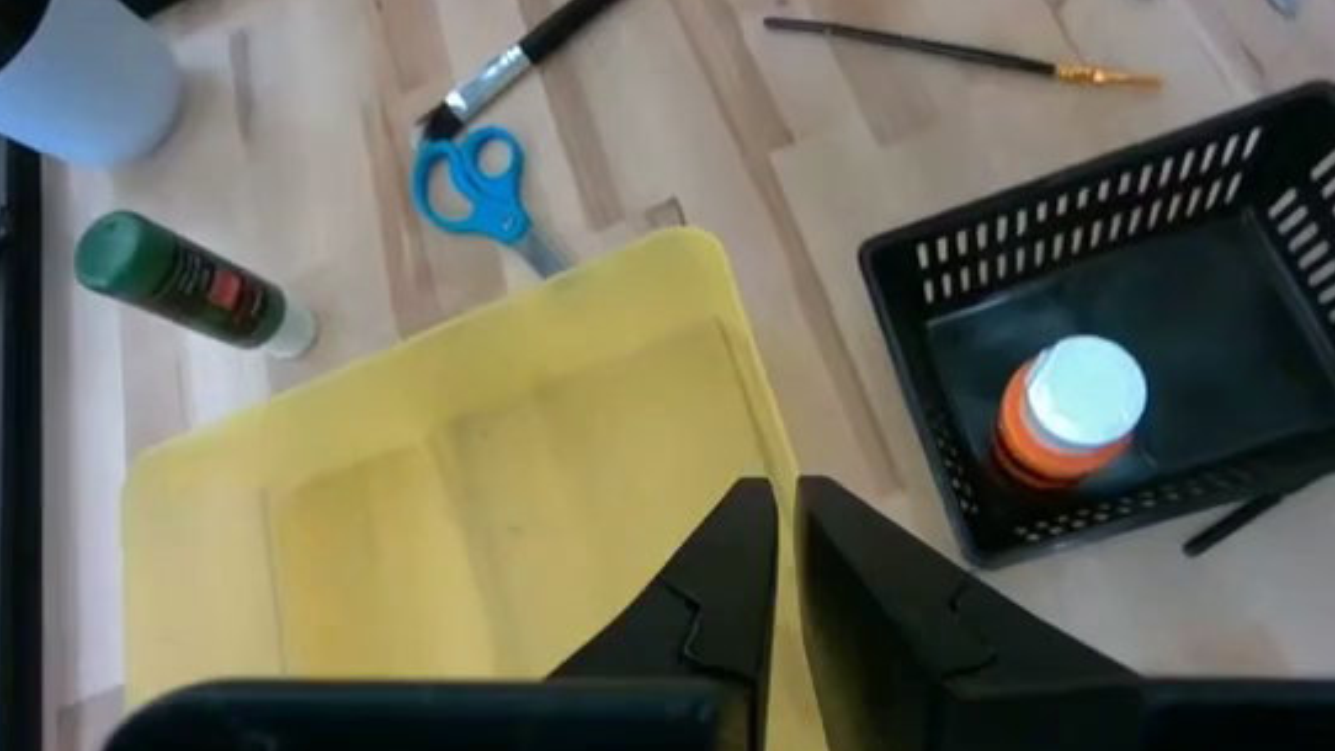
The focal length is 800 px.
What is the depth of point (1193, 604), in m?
0.26
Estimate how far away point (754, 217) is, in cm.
34.2
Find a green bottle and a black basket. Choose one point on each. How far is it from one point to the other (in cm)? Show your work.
Green bottle: at (144, 264), depth ≈ 30.1 cm
Black basket: at (1237, 247), depth ≈ 28.4 cm
Gap in the image plane ≈ 40.5 cm
Depth gap = 30.1 - 28.4 = 1.7 cm
Total distance = √(gap in the image plane² + depth gap²) = √(40.5² + 1.7²) = 40.5 cm
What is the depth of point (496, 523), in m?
0.33
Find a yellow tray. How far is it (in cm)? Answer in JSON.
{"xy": [422, 518], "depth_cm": 34.3}
